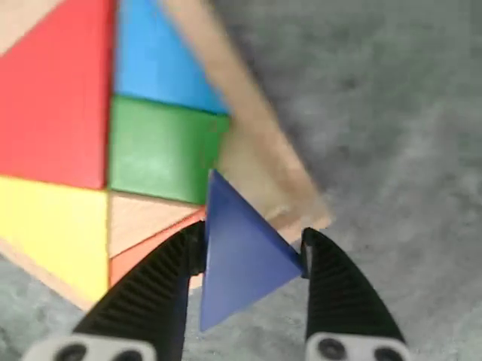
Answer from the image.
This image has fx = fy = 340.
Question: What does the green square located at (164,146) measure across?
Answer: From the image, the width of the green square located at (164,146) is estimated at 4cm.

